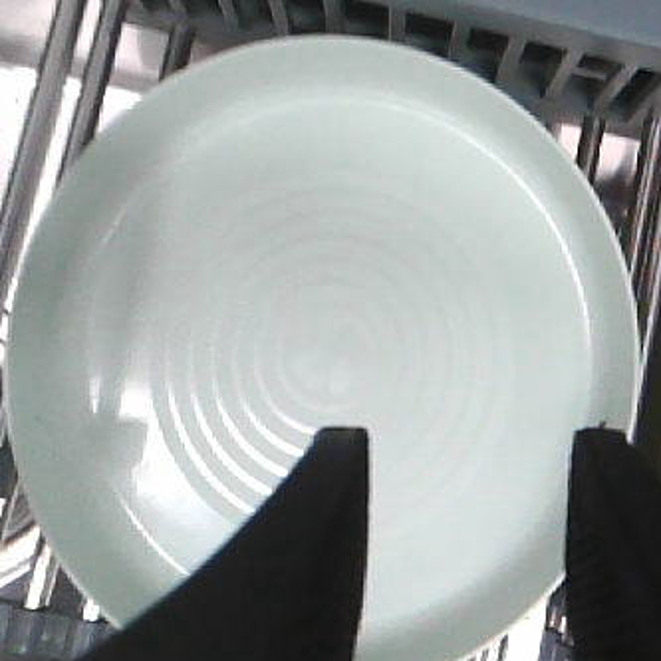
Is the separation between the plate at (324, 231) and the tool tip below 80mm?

No

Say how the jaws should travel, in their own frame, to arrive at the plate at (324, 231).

Left by 44mm, down by 30mm and forward by 180mm

